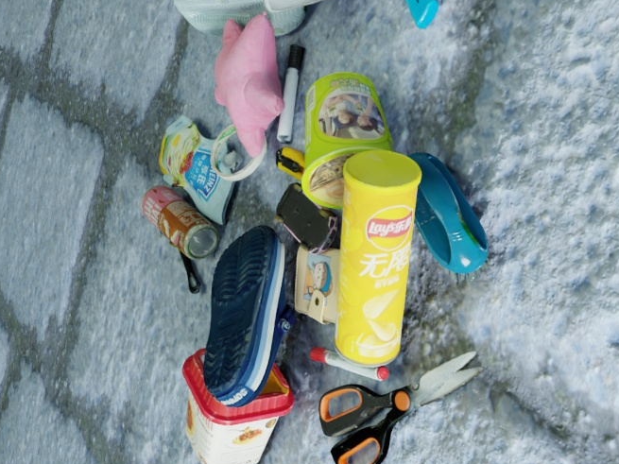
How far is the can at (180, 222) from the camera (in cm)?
125.7
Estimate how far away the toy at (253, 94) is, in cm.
112.0
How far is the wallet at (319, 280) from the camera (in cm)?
99.7
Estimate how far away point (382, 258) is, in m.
0.805
